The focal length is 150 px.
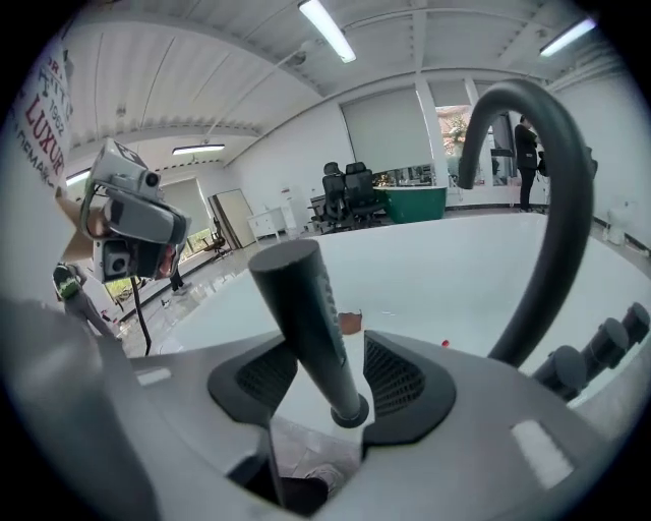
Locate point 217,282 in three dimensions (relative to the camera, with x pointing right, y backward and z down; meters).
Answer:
(-2.054, -2.422, 0.472)

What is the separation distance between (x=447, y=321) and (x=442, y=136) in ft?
10.588

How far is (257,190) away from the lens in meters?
4.006

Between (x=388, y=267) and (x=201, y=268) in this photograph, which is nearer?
(x=388, y=267)

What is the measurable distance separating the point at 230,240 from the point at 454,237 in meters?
4.969

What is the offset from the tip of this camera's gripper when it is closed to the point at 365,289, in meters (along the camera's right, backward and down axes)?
(0.201, -0.691, 0.123)

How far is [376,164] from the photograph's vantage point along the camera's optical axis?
278.4cm

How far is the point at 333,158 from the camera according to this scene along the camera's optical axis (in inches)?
114.88

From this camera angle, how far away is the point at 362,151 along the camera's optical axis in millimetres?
2746

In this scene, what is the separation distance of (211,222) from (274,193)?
2070 millimetres

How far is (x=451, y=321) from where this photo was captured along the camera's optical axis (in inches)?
22.68

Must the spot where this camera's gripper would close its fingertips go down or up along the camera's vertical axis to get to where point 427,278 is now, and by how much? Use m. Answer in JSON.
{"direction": "down", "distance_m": 0.051}

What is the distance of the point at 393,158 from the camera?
2608 mm

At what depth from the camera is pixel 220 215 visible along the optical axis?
3.854 m

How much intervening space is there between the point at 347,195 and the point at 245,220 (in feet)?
11.537

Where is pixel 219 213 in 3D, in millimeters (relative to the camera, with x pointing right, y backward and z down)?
(-3219, -3829, -1271)

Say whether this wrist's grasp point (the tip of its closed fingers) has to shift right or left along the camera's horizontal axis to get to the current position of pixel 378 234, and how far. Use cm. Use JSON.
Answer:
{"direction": "right", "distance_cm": 24.9}

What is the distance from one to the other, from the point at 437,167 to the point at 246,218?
5.069 meters

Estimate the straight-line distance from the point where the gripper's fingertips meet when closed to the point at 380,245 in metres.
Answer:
0.683

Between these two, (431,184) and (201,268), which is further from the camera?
(201,268)

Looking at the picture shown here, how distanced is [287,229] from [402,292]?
3.556 meters

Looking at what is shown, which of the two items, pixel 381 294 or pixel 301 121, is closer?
pixel 381 294

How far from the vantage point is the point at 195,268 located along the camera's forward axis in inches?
134.19

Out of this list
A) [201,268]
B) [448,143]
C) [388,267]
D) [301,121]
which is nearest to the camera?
[388,267]

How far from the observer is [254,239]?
4526mm

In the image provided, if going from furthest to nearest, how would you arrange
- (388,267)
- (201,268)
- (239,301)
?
(201,268) → (388,267) → (239,301)

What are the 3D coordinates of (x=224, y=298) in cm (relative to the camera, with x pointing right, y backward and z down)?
(-40.9, -51.8, 16.4)
